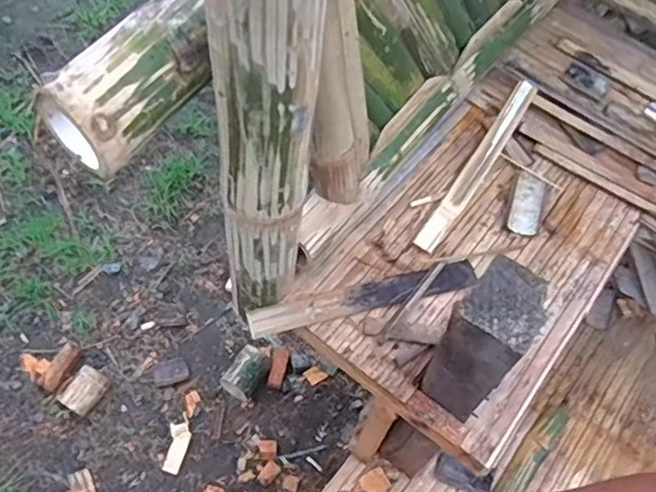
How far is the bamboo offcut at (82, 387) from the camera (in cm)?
167.8
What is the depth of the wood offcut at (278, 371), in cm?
172.4
